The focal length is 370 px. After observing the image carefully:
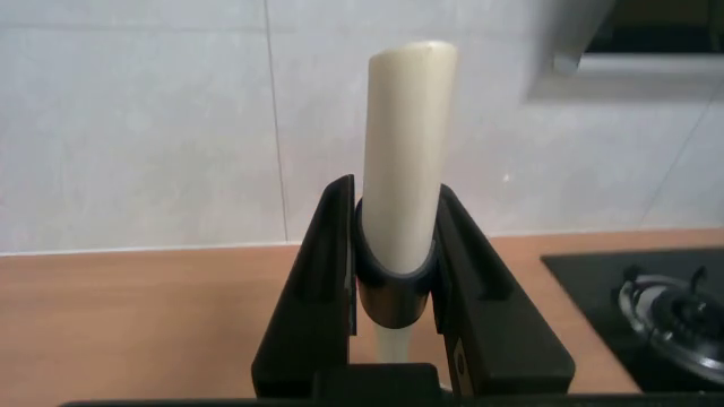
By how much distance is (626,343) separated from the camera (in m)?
0.558

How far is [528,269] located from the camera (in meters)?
0.682

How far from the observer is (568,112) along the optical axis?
62.0 centimetres

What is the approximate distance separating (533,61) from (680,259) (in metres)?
0.525

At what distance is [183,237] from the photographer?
0.691 metres

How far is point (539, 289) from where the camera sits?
0.640 meters

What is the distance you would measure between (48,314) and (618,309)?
2.930ft

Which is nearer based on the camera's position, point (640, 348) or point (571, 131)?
point (640, 348)

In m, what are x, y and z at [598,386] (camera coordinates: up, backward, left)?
(-0.245, -0.499, -0.327)

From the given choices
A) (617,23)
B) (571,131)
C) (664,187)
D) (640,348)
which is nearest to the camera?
(617,23)

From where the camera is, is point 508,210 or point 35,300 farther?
point 508,210

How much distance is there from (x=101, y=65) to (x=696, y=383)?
3.077ft

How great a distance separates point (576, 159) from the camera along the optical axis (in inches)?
26.73

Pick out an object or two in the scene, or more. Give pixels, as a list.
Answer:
- cream knife [410, 126]

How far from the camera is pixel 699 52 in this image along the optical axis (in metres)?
0.511

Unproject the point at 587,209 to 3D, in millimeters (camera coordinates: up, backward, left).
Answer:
(-5, -753, -467)

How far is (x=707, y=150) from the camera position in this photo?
0.701m

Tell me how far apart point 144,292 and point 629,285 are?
0.817m
